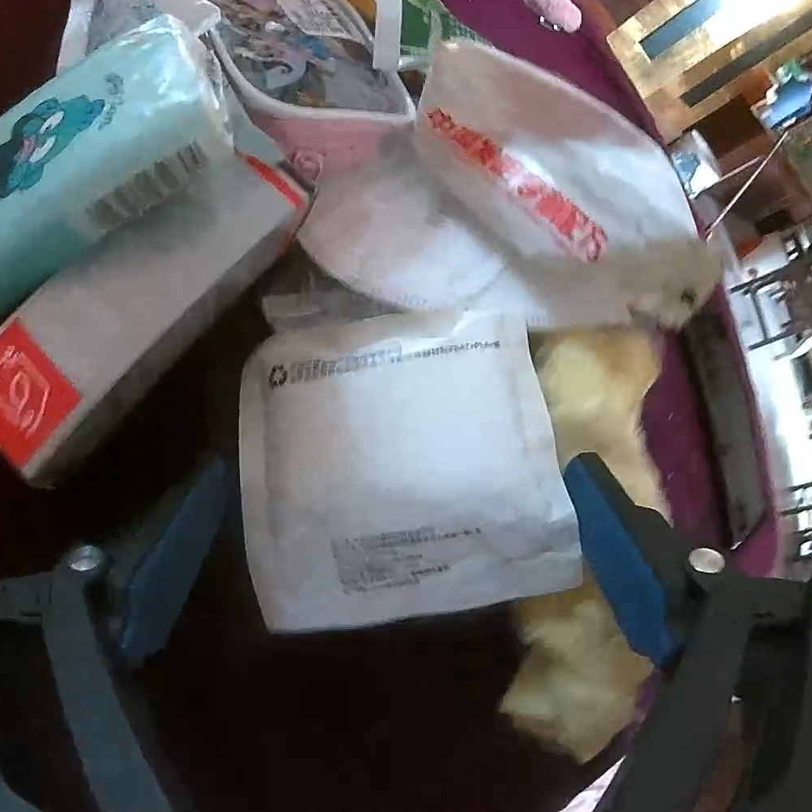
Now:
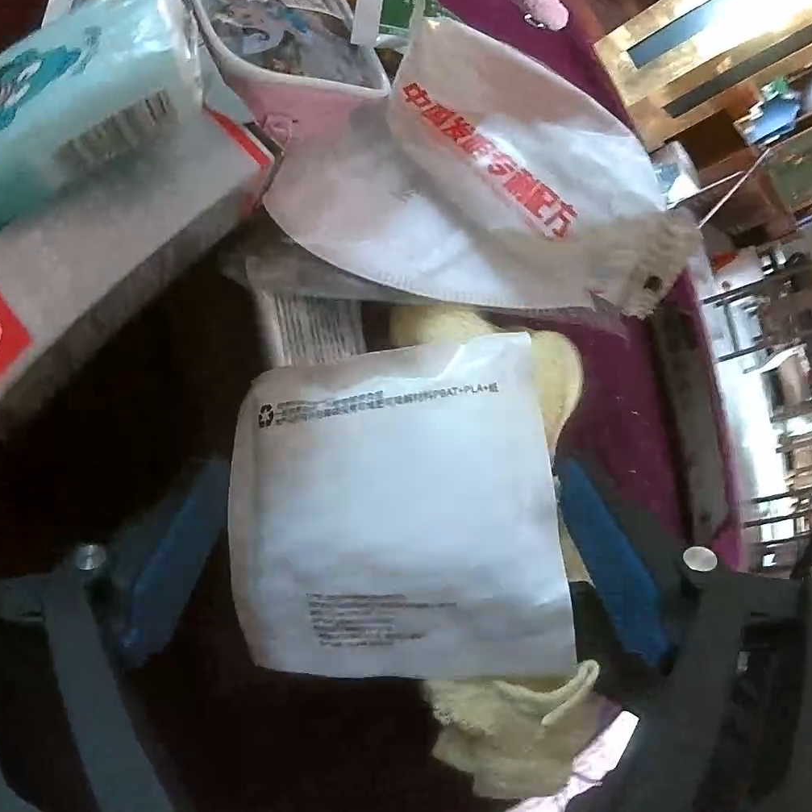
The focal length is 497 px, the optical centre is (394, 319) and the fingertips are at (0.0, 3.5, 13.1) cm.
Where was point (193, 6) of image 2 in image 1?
[213, 44]
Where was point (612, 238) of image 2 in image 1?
[644, 255]
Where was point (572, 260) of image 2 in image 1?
[607, 278]
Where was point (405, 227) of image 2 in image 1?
[440, 254]
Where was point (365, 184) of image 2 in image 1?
[397, 212]
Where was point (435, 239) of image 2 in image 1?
[471, 264]
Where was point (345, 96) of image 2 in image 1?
[371, 125]
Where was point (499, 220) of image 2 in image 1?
[533, 243]
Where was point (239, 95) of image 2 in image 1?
[268, 133]
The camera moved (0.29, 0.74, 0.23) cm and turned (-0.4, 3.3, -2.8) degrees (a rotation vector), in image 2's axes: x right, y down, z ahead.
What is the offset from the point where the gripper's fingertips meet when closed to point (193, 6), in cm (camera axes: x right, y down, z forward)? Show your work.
Same point in image 1: (213, 44)
Lens distortion: too large to triangulate
Depth ≈ 11.3 cm
Right of the camera ≈ -5.7 cm
Down from the camera ≈ -9.0 cm
Offset = (right, down, depth) - fingertips = (-5.7, -9.0, 11.3) - (0.0, 3.5, 13.1) = (-5.7, -12.5, -1.8) cm
Between the fingers? no
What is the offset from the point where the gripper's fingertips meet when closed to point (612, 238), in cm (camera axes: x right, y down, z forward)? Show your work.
Same point in image 1: (644, 255)
Lens distortion: too large to triangulate
Depth ≈ 12.6 cm
Right of the camera ≈ 6.0 cm
Down from the camera ≈ -2.2 cm
Offset = (right, down, depth) - fingertips = (6.0, -2.2, 12.6) - (0.0, 3.5, 13.1) = (6.0, -5.7, -0.5) cm
Between the fingers? no
